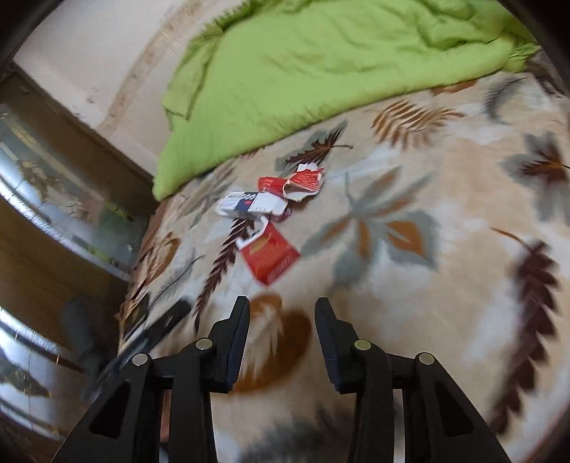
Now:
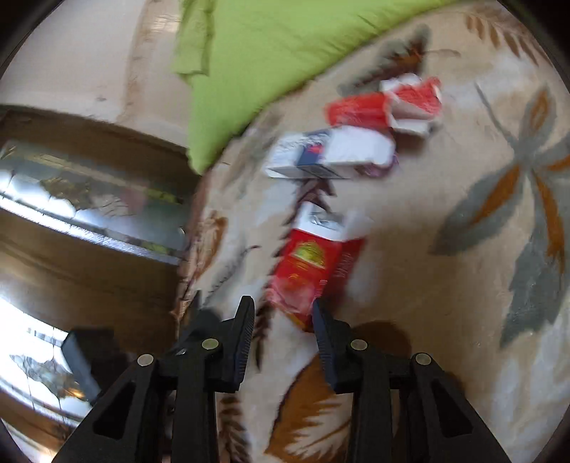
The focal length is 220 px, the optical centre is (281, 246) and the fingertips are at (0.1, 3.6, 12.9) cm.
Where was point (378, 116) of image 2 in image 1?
[280, 190]
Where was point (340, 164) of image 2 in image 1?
[258, 211]
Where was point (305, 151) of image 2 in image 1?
[243, 203]
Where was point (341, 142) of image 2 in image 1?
[260, 200]
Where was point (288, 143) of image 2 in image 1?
[235, 195]
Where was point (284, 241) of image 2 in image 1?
[222, 254]
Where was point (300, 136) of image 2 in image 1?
[242, 193]
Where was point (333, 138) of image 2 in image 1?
[257, 197]
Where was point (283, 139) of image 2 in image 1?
[232, 191]
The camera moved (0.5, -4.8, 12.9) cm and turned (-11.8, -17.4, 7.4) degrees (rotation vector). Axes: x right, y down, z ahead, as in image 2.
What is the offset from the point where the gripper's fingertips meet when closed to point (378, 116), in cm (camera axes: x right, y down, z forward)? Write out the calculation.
In image 1: (280, 190)
Lens distortion: too large to triangulate
Depth: about 10.4 cm
Right of the camera: about 5.8 cm
Down from the camera: about -7.7 cm
From the fingertips = (right, down, depth) - fingertips = (5.8, -7.7, 10.4) - (0.1, 3.6, 12.9) = (5.7, -11.3, -2.5) cm
If I closed now, would that point be between the fingertips? no
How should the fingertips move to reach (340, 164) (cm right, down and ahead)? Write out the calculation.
In image 1: (258, 211)
Lens distortion: too large to triangulate
Depth: about 13.2 cm
Right of the camera: about 3.8 cm
Down from the camera: about -5.4 cm
From the fingertips = (right, down, depth) - fingertips = (3.8, -5.4, 13.2) - (0.1, 3.6, 12.9) = (3.7, -9.0, 0.3) cm
If I closed now, would that point be between the fingertips? no
